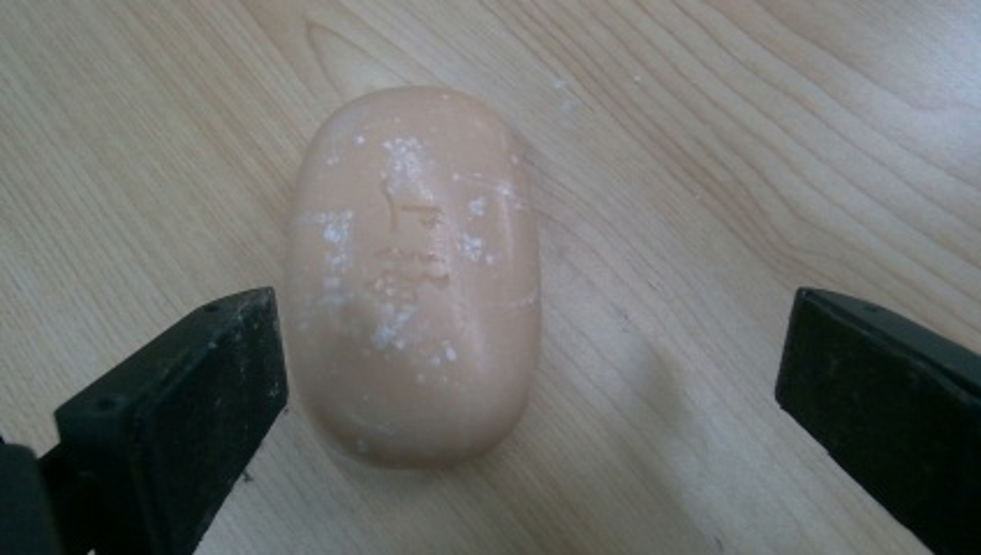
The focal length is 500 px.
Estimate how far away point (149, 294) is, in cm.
13.1
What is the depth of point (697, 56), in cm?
15.2
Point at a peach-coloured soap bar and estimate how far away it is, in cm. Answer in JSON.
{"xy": [412, 306], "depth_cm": 10.2}
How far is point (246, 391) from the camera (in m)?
0.078
